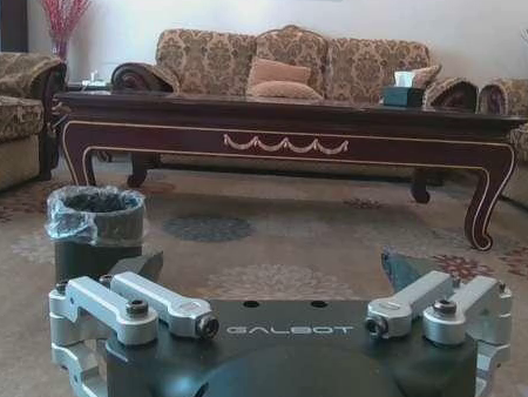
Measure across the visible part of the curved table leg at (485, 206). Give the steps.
True size ≈ 39.3 cm
Edges: (474, 247), (502, 146)
Apparent size = √((502 - 474)² + (247 - 146)²) = 105 px
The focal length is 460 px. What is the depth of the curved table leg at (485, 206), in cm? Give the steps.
Distance from the camera = focal length · true size / apparent size = 460 · 39.3 / 105 = 172.2 cm
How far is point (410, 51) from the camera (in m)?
3.413
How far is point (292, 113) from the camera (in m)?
1.667
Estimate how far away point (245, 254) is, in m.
1.589
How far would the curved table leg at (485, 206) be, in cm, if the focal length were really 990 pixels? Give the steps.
Distance from the camera = focal length · true size / apparent size = 990 · 39.3 / 105 = 370.5 cm
